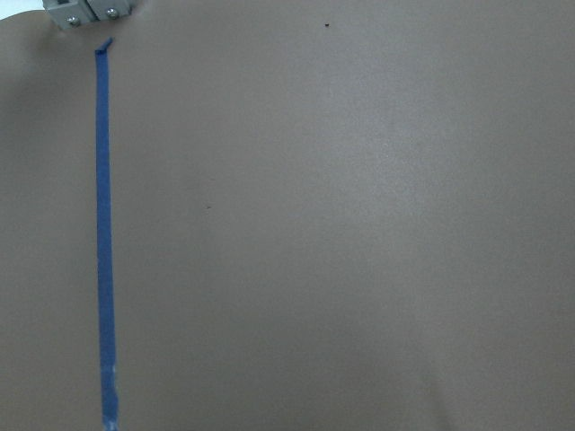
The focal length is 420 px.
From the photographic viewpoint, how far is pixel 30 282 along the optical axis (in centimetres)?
27.7

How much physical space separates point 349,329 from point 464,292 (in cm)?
7.3

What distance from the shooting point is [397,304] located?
25.2 centimetres

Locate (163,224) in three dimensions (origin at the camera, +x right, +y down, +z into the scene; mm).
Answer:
(-85, 7, 284)

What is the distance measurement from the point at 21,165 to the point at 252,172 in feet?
0.579

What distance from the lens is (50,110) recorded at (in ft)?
1.075

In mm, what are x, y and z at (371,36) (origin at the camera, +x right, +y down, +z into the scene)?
(65, -140, 328)

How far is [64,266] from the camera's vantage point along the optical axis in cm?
27.9

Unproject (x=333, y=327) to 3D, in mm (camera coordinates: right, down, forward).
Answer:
(27, 68, 251)

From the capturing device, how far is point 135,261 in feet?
0.906

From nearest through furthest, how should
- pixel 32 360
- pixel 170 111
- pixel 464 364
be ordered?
1. pixel 464 364
2. pixel 32 360
3. pixel 170 111

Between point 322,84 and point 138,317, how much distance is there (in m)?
0.210

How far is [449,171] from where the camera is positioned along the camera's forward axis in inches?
11.06

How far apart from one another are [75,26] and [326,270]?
0.970ft

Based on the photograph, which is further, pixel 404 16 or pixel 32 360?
pixel 404 16

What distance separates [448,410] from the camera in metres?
0.230

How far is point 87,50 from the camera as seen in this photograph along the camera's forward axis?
0.346m

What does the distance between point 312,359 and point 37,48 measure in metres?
0.339

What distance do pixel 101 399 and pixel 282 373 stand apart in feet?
0.357

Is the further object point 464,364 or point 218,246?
point 218,246

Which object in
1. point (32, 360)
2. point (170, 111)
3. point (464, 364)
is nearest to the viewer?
point (464, 364)

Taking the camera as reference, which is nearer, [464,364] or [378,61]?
[464,364]

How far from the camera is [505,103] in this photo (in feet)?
0.972
